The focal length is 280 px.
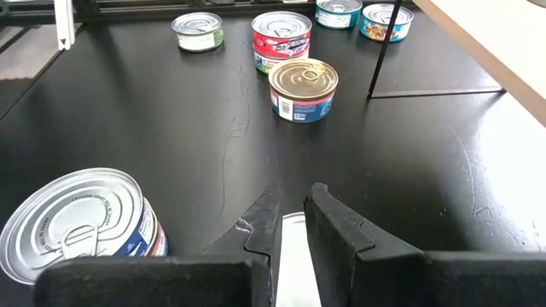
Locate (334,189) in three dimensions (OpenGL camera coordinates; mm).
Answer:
(61, -37, -291)

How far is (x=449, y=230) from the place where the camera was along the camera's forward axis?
25.9 centimetres

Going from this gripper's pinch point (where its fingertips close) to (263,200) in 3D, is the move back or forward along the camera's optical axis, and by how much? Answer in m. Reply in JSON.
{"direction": "back", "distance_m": 0.018}

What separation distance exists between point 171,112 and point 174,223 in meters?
0.166

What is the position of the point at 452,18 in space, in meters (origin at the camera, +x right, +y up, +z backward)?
(0.139, 0.106, -0.220)

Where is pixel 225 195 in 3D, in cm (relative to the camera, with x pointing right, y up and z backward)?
(-5.0, -4.3, -28.8)

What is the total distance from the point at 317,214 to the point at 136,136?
12.51 inches

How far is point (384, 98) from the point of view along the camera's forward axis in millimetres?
389

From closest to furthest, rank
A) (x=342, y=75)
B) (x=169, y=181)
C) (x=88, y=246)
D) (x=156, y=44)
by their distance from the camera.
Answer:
(x=88, y=246), (x=169, y=181), (x=342, y=75), (x=156, y=44)

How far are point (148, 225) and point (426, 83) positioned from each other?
0.404 m

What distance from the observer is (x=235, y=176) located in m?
0.303

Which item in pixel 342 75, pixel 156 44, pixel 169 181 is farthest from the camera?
pixel 156 44

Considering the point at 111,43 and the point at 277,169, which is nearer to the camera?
the point at 277,169

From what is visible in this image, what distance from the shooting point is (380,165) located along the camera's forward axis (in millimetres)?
311

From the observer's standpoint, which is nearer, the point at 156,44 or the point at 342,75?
the point at 342,75

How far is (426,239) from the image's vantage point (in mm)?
254

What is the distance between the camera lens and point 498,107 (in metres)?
0.374

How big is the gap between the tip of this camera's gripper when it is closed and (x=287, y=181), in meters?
0.189

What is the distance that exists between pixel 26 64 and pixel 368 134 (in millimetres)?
547

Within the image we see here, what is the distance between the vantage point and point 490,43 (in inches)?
7.61

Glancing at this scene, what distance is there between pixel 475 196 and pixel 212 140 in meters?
0.288

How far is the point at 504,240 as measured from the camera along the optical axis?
25.2 cm

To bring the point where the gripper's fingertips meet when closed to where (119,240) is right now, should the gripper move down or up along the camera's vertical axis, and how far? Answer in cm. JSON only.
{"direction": "down", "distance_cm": 3.7}

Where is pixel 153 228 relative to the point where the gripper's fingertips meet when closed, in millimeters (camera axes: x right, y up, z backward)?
(-103, -38, -104)

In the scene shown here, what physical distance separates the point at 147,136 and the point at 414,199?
30.8cm

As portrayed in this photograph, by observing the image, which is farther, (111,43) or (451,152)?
(111,43)

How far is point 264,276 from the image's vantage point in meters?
0.054
